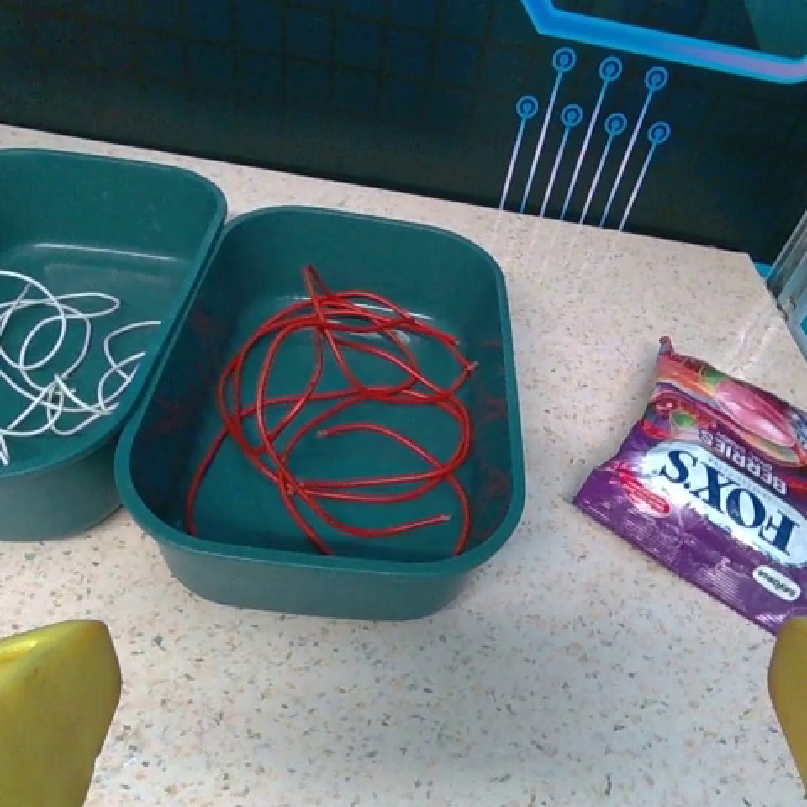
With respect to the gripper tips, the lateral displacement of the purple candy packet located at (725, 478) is 14.7 cm to the right.
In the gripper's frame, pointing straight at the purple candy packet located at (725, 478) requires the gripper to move down.
